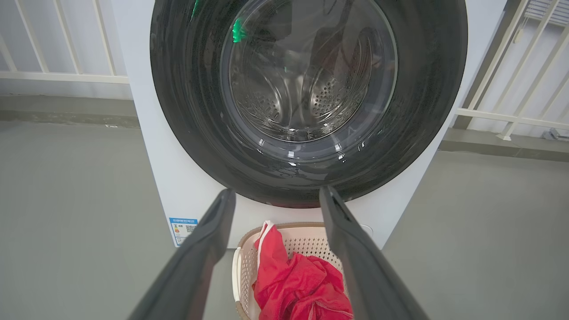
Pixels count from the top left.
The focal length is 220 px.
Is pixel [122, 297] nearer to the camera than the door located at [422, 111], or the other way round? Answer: The door located at [422, 111].
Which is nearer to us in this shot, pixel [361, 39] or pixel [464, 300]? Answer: Pixel [361, 39].
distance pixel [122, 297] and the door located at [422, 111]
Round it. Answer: Around 69 cm.
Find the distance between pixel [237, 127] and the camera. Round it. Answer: Around 39 cm.
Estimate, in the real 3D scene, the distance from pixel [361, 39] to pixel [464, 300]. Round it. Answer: Around 63 cm.
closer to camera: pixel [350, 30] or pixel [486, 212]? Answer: Pixel [350, 30].
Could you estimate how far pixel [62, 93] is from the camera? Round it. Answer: Around 97 cm.
